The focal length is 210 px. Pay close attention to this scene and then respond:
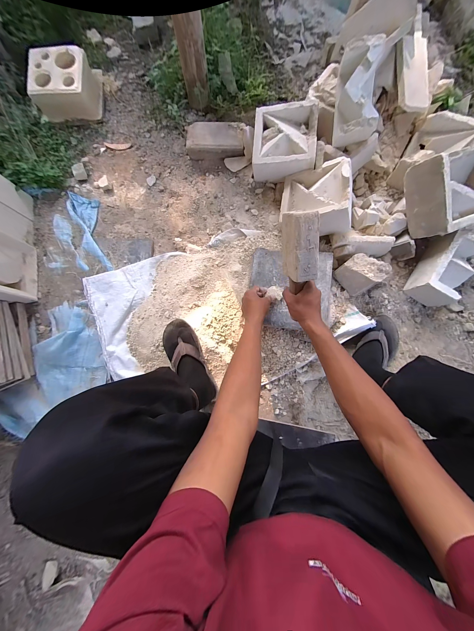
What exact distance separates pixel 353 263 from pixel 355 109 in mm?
429

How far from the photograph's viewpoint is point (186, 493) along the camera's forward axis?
0.220 meters

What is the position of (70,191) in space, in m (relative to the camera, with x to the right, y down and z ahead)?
(-0.650, -0.487, 0.813)

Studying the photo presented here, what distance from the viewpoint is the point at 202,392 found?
573 millimetres

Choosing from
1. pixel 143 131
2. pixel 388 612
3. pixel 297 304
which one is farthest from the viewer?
pixel 143 131

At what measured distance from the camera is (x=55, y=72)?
0.799 metres

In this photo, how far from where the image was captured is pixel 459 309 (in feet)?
2.129

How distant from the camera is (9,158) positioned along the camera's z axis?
29.39 inches

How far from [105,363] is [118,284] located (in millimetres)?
269

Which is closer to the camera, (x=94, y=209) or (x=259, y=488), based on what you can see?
(x=259, y=488)

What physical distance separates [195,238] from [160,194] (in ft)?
0.753

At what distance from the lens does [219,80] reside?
0.780 metres

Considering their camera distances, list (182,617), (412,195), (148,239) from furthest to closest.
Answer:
(148,239), (412,195), (182,617)

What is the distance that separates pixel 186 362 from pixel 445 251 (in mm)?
804

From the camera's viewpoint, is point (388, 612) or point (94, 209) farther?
point (94, 209)

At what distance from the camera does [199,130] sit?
0.744 m

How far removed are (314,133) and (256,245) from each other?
1.348 ft

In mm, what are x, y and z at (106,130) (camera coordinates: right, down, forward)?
(-547, -780, 873)

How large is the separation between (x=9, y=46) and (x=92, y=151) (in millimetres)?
563

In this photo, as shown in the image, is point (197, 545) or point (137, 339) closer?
point (197, 545)

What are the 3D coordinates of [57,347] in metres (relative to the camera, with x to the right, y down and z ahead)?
(-0.578, 0.104, 0.669)

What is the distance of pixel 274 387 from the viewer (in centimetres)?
66.5

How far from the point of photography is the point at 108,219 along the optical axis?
0.800m
